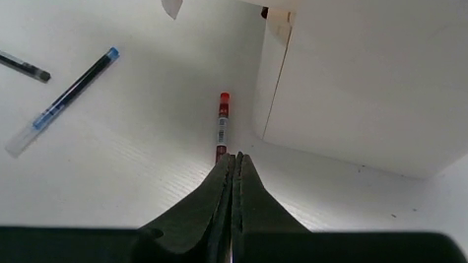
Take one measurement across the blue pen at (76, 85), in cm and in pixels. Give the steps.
Real span ≈ 14.2 cm
Edges: (9, 153), (115, 48)
Span in pixels = sqrt((115 - 9)^2 + (153 - 48)^2) = 149 px
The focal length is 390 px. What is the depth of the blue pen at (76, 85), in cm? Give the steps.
Depth = focal length * real span / span in pixels = 390 * 14.2 / 149 = 37.2 cm
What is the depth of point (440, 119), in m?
0.28
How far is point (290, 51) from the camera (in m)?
0.25
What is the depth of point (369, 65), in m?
0.24
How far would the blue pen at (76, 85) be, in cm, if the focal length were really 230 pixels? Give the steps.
Depth = focal length * real span / span in pixels = 230 * 14.2 / 149 = 21.9 cm
